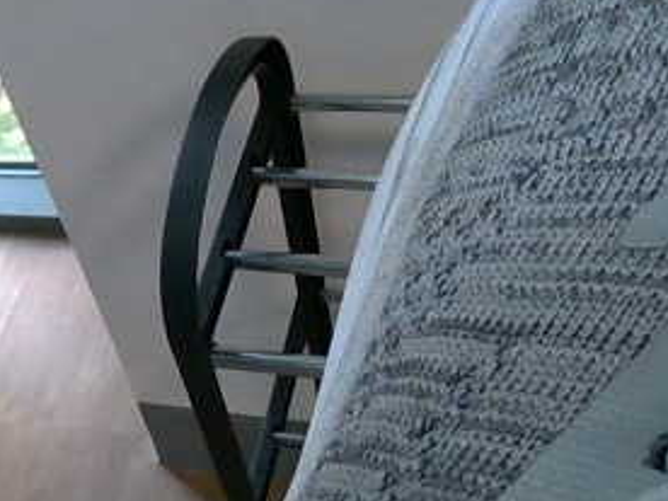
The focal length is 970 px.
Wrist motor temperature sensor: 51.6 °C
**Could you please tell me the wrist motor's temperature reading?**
The wrist motor's temperature reading is 51.6 °C.

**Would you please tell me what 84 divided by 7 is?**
12

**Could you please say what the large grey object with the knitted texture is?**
It is a sneaker.

**please estimate depth for point <117, 192>
A rough figure will do. Reply in plain English.**
Point <117, 192> sits 631 millimetres from the camera.

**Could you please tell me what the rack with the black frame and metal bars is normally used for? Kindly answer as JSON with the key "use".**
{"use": "storing or holding items such as shoes"}

**Does the sneaker seen at <574, 308> appear deeper in the image than point <405, 250>?**
nope

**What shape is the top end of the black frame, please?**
A rounded arch

